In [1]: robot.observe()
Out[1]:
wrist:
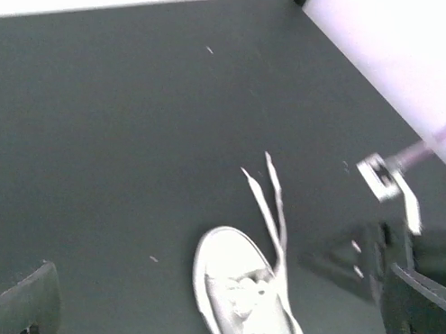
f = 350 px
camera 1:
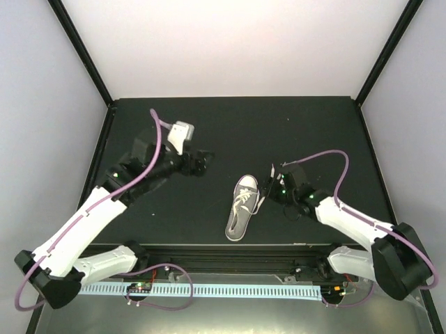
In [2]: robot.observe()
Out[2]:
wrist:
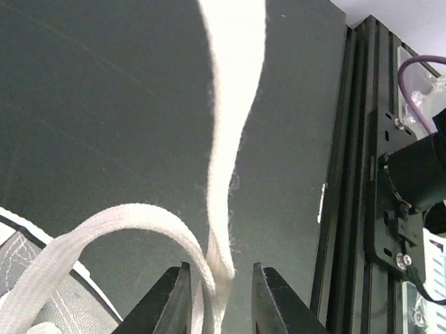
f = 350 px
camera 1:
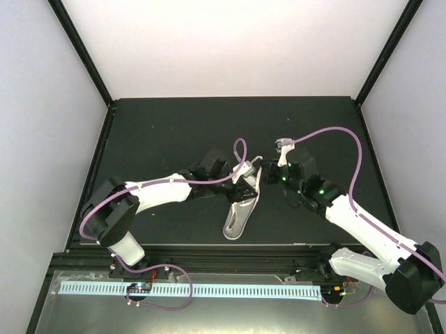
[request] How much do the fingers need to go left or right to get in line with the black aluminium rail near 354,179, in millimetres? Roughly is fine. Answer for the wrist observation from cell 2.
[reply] right: 130 millimetres
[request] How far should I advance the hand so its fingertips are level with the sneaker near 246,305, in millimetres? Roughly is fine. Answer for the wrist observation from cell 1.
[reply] 182 millimetres
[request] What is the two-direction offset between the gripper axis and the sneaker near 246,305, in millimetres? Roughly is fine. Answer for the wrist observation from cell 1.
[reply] right: 24 millimetres, down: 207 millimetres
